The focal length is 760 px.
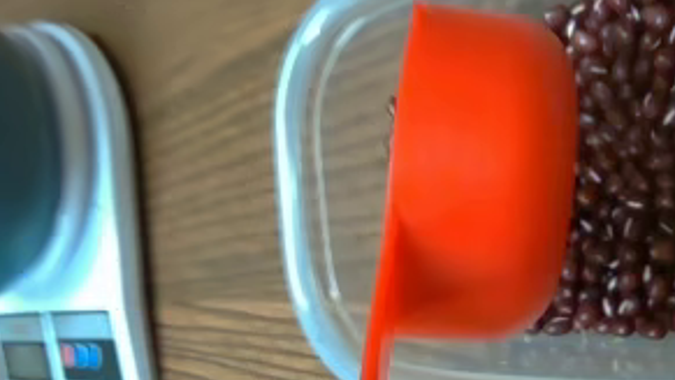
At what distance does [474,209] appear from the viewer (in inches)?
5.12

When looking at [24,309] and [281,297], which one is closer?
[281,297]

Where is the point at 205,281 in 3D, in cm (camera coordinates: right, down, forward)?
(-6.2, 4.4, 36.4)

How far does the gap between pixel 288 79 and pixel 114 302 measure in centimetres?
21.1

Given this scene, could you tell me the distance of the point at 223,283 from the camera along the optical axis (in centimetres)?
35.4

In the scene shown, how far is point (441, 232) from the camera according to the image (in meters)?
0.130

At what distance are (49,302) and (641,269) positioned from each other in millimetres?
335

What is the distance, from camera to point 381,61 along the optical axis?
0.218m

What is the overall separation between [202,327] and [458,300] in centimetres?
25.2

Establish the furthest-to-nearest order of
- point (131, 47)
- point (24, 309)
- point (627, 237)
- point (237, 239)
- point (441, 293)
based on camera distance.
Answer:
point (24, 309)
point (131, 47)
point (237, 239)
point (627, 237)
point (441, 293)

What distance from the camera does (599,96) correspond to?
20.0 cm

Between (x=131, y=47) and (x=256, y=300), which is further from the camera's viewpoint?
(x=131, y=47)

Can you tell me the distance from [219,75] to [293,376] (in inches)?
5.60

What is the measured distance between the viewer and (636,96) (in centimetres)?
19.4

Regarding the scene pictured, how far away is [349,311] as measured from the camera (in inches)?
8.44

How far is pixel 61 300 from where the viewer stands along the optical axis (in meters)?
0.415

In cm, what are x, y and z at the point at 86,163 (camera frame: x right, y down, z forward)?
(-12.3, -1.3, 38.1)

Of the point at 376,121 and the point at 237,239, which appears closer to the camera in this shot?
the point at 376,121

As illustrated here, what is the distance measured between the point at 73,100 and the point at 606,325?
0.284 meters

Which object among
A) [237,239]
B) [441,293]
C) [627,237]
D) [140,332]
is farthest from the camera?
[140,332]

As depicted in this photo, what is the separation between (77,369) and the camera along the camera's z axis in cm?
41.3

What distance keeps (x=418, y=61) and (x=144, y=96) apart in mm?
287

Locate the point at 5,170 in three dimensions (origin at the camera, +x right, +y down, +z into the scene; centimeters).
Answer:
(-14.7, -0.9, 34.4)
